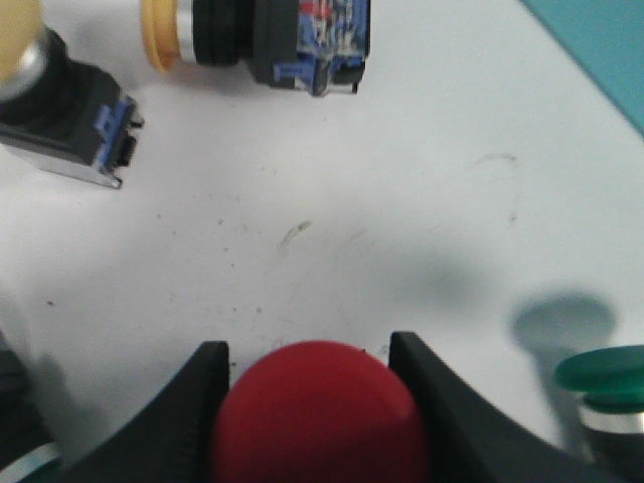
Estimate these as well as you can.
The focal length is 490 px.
Which is farther away in this picture, the surface at (436, 155) or the surface at (69, 125)? Tell me briefly.

I'd go with the surface at (436, 155).

Estimate the distance that separates the surface at (26, 266) and the surface at (436, 155). Roughly is fine. Tell me briefly.

Best guess: 153 mm.

what depth is the surface at (26, 266) at
Roughly is fine. Tell me briefly.

I'd say 175 mm.

Need depth of the surface at (439, 50) from the camera. Roughly is fine. Tell me briefly.

Around 196 mm.

For this image, determine the depth of the surface at (589, 69). Roughly is fine. Tell me briefly.

Roughly 191 mm.

What's the depth to the surface at (497, 252)? Roughly is fine. Tell me briefly.

I'd say 180 mm.

